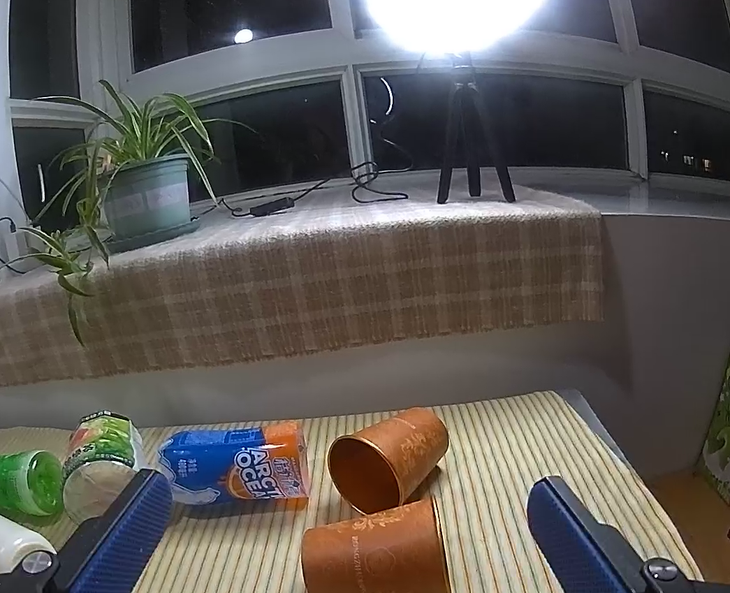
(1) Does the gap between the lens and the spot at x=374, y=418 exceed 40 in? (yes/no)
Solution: no
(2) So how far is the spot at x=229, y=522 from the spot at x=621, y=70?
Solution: approx. 59.1 in
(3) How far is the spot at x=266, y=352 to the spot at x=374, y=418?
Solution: approx. 5.4 in
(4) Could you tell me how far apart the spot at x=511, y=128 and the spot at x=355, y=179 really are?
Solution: approx. 19.1 in
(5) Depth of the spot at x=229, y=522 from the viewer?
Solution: approx. 12.1 in
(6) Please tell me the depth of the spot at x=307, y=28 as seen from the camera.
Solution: approx. 39.9 in
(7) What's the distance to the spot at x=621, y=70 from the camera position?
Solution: approx. 41.3 in
